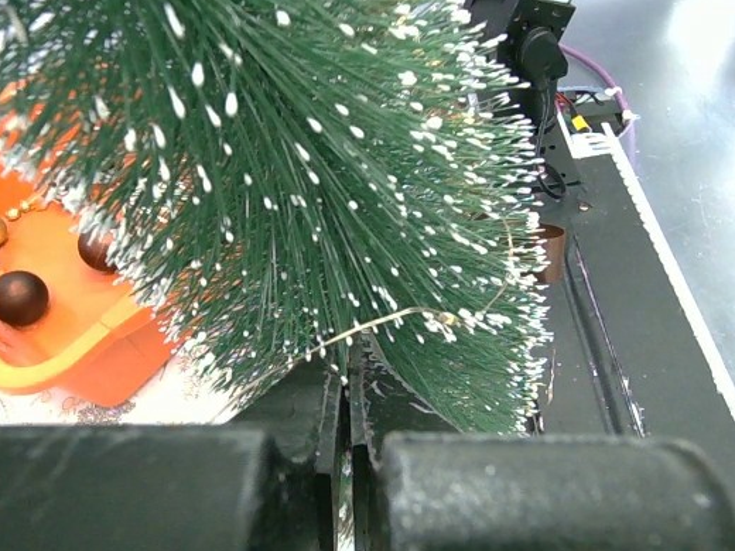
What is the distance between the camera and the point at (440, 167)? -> 10.5 centimetres
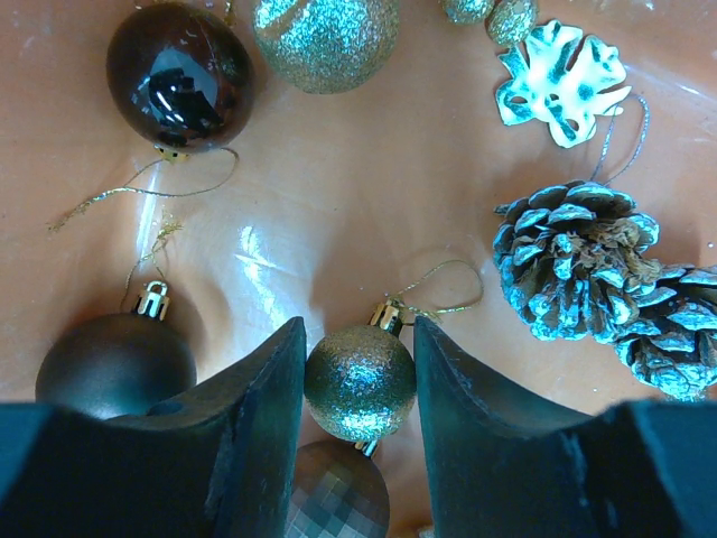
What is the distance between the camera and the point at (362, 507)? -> 15.0 centimetres
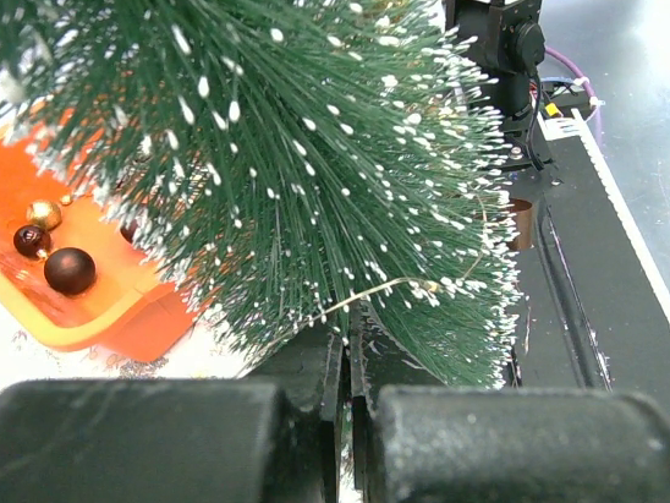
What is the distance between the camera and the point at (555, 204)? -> 45.0 centimetres
